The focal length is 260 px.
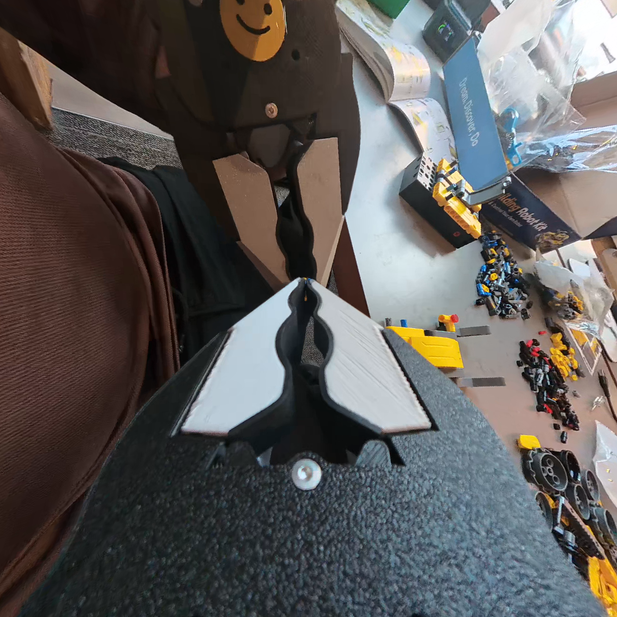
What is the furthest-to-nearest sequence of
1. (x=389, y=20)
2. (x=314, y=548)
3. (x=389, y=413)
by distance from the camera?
(x=389, y=20) → (x=389, y=413) → (x=314, y=548)

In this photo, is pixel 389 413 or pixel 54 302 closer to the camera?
pixel 389 413

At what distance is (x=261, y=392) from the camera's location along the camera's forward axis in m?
0.07

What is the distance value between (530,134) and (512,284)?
0.24 meters

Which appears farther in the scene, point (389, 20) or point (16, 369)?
point (389, 20)

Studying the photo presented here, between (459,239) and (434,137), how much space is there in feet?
0.54

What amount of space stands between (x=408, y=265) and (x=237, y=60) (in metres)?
0.21

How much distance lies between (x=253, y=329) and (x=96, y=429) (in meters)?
0.11

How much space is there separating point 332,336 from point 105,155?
3.494ft

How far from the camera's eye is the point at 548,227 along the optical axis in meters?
0.40

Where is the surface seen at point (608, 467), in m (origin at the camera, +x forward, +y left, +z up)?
(0.324, -0.376, -0.200)

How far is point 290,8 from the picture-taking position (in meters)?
0.10

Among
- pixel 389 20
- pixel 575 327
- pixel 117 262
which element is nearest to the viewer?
pixel 117 262

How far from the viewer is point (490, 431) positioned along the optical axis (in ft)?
0.21

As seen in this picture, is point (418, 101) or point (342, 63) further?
point (418, 101)

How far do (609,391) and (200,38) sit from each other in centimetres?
71.5

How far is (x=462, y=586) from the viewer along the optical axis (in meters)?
0.04

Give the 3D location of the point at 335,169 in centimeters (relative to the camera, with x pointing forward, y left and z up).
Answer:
(14.1, -1.5, 7.6)

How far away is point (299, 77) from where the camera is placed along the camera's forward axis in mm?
116

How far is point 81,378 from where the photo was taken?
11.8cm

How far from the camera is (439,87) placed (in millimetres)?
459

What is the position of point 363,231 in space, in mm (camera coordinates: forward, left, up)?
(238, -51, 70)

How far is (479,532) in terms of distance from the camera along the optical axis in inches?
1.73
